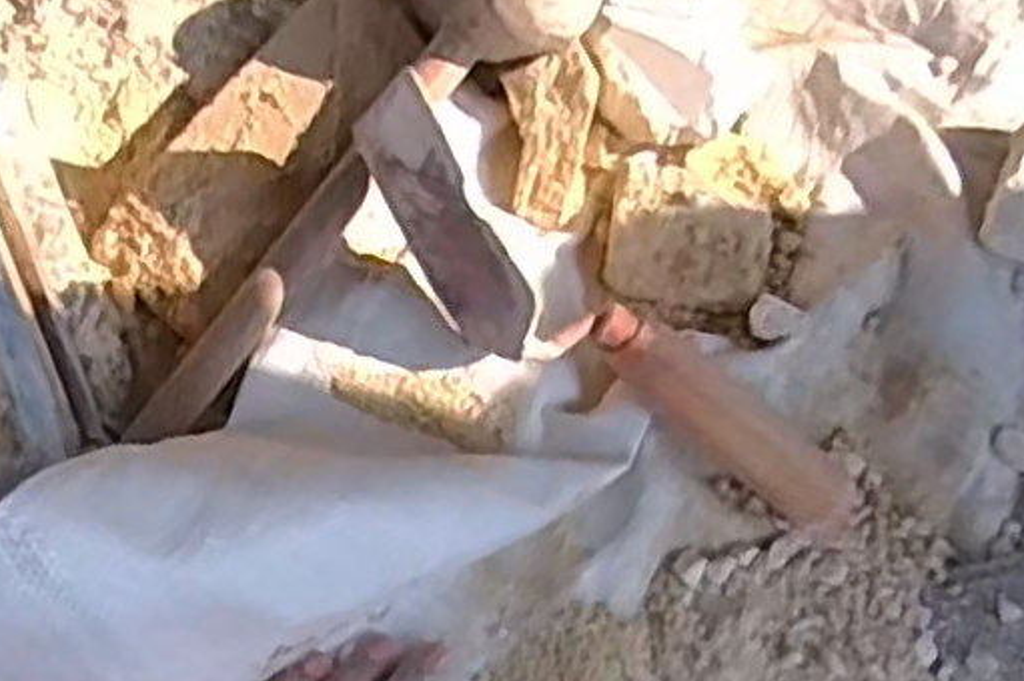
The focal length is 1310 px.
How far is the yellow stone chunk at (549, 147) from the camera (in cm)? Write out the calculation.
Endpoints: (547, 55), (564, 230)
Physical size ≈ 8.1 cm
Size in pixels = √((564 − 547)² + (230 − 55)²) = 176 px
Distance = focal length × physical size / size in pixels = 1310 × 8.1 / 176 = 60.3 cm
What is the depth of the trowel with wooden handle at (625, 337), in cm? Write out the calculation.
Endpoints: (368, 108), (826, 532)
Physical size ≈ 26.5 cm
Size in pixels = √((826 − 368)² + (532 − 108)²) = 624 px
Distance = focal length × physical size / size in pixels = 1310 × 26.5 / 624 = 55.6 cm
